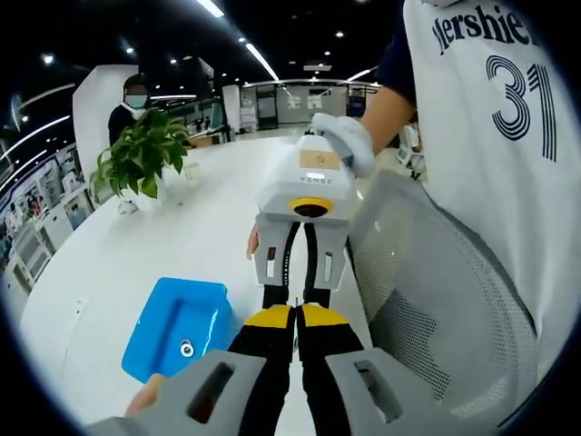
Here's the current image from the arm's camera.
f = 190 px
**what's the real distance pixel (384, 308) to pixel (262, 74)
A. 6.4 m B. 28.4 m C. 13.5 m**
A

**Report the depth value at pixel (310, 73).
A. 2.2 m B. 4.7 m**
B

**Is it the case that pixel (242, 96) lies farther from the camera than pixel (404, 296)?
A. No B. Yes**
B

**Please tell me whether pixel (384, 308) or pixel (339, 103) is farther from the camera.
A. pixel (384, 308) B. pixel (339, 103)**
B

